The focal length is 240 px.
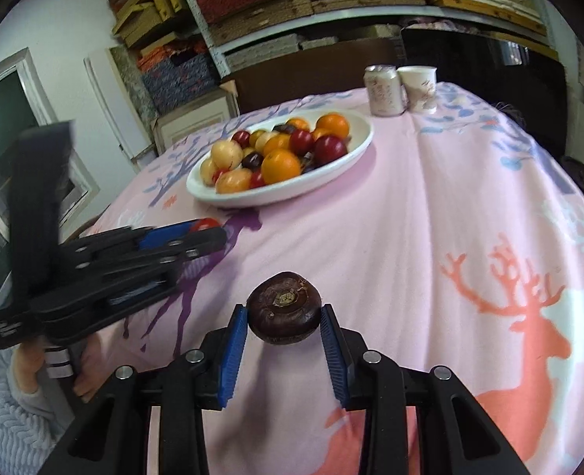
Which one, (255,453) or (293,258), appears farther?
(293,258)

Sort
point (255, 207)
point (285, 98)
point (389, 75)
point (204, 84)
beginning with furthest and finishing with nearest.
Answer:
point (204, 84) → point (285, 98) → point (389, 75) → point (255, 207)

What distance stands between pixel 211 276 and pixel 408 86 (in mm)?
423

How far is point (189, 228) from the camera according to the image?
0.613ft

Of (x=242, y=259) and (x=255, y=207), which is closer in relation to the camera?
(x=242, y=259)

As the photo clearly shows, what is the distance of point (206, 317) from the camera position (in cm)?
17.8

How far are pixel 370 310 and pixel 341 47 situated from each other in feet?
3.865

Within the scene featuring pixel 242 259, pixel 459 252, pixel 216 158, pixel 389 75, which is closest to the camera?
pixel 459 252

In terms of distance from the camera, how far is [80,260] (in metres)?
0.118

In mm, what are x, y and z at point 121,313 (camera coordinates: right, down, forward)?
(-79, 34, 88)

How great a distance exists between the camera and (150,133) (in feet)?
4.362

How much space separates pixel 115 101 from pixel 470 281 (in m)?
1.747

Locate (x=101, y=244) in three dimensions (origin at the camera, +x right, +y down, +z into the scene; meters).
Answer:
(-0.139, 0.003, 0.137)

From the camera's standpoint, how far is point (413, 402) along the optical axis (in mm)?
60

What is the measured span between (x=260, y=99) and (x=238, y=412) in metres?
1.292

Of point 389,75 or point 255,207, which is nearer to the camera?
point 255,207

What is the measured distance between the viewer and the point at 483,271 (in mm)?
125

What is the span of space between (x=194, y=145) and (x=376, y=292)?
0.574 meters

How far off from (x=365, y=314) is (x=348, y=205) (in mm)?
115

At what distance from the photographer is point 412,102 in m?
0.345

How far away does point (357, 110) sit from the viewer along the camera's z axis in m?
0.424

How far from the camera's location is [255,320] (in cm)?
11.7

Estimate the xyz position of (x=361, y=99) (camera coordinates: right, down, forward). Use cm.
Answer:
(15.8, -31.4, 46.9)
